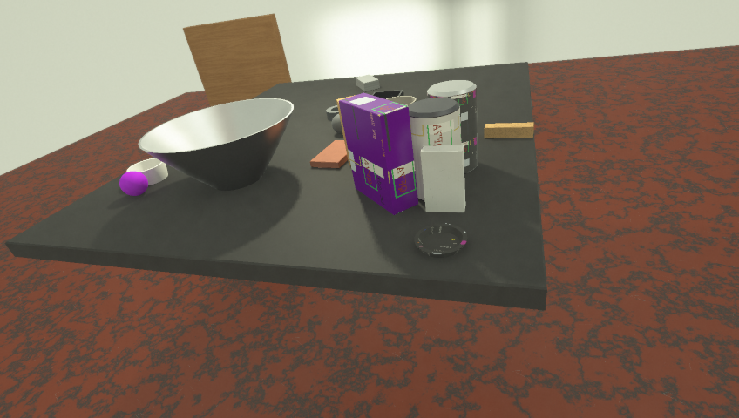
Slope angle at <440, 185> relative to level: 90 deg
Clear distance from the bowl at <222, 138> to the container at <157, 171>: 7.4 centimetres
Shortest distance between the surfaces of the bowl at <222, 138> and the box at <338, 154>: 5.9 centimetres
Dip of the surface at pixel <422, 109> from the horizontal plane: 1 deg
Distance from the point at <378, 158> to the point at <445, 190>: 9.0 centimetres
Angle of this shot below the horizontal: 30 deg
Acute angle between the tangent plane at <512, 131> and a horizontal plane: 88 deg
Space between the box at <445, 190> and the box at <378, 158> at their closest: 1.3 centimetres
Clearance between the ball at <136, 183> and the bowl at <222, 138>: 7.2 centimetres
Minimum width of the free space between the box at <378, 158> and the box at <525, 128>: 20.8 centimetres
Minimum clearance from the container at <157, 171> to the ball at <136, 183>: 0.8 centimetres
